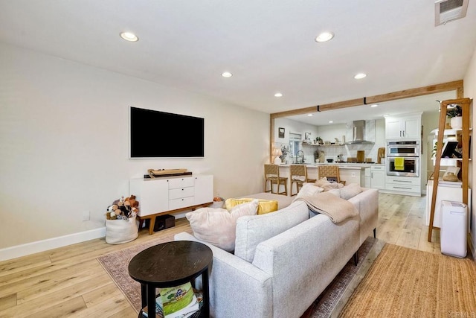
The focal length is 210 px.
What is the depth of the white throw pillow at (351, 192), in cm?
256.2
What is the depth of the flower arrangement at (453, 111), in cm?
298.0
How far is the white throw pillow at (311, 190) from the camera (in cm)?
231.3
